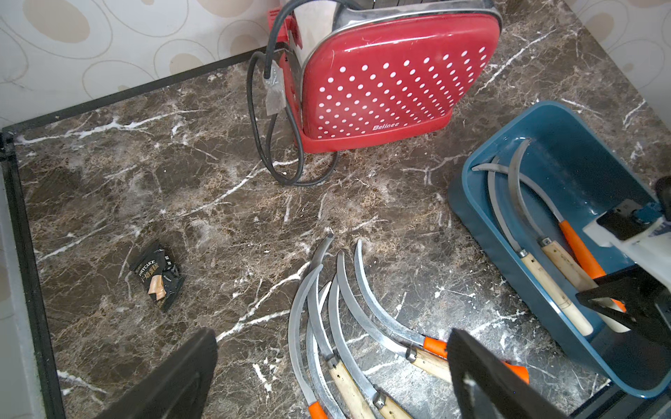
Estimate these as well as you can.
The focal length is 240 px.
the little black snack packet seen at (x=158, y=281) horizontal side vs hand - left
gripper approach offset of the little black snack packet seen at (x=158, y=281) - 7 inches
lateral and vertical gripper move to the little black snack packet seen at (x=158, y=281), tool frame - left by 9 inches; down by 5 inches
